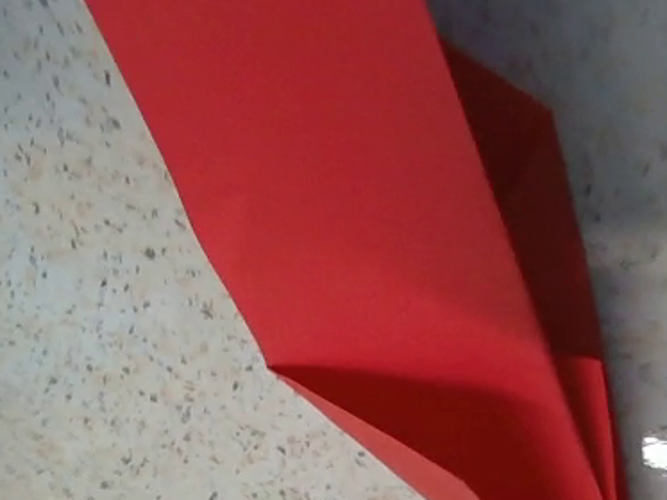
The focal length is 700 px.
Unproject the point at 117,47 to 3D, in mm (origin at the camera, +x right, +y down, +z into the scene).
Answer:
(-49, -47, 172)

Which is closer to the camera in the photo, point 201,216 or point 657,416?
point 657,416

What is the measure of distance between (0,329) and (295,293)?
133 millimetres

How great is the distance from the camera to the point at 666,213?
132mm

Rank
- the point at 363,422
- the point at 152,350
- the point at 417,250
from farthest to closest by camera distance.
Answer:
the point at 152,350
the point at 363,422
the point at 417,250

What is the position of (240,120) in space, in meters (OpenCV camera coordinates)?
(-0.020, -0.028, 0.157)

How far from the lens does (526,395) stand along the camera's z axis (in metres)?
0.133

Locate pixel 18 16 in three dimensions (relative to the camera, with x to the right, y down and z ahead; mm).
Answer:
(-88, -65, 212)

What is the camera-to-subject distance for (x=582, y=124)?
0.137 metres

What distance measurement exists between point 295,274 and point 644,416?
0.085 meters

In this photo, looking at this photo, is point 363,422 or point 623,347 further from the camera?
point 363,422

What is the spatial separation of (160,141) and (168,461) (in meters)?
0.103

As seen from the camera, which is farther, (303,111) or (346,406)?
(346,406)

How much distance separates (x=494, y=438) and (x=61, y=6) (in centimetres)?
16.1

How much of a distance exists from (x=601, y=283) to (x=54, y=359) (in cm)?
18.0

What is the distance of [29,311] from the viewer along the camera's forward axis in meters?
0.241

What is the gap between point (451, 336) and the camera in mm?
140

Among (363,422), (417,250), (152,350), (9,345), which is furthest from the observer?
(9,345)

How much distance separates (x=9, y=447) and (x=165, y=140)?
0.155 m

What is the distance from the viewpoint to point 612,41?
13.1cm

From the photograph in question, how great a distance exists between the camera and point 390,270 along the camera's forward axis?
14.6 cm

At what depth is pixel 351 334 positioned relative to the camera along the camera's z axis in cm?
16.2

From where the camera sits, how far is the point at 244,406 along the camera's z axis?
201mm
